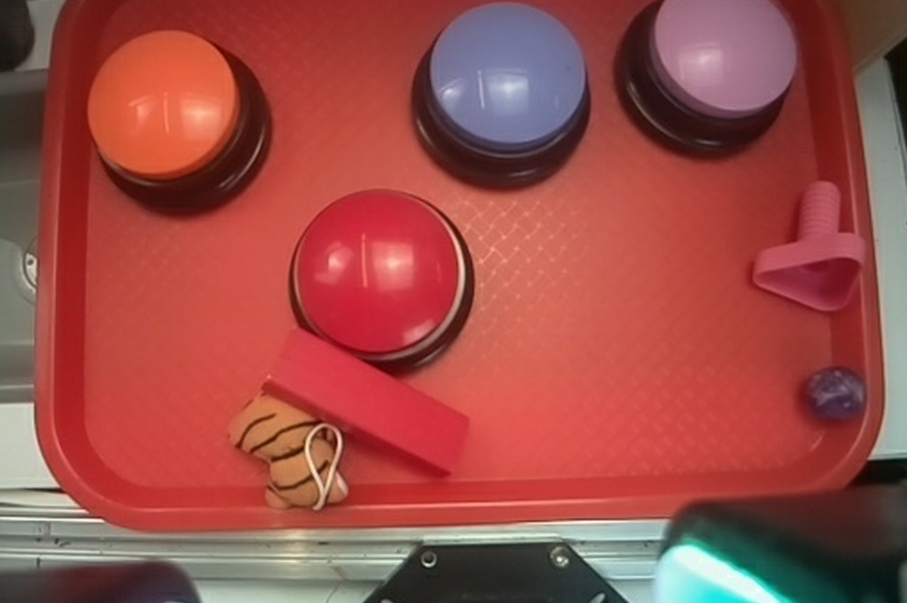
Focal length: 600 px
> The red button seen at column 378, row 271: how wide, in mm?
81 mm or so.
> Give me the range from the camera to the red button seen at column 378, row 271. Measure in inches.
Around 10.1 in.
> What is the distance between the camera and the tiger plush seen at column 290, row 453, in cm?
Close to 25.9 cm.
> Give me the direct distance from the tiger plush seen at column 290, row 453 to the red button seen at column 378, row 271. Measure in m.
I'd say 0.088 m.
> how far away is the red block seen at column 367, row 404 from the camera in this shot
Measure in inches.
Maybe 10.3 in.
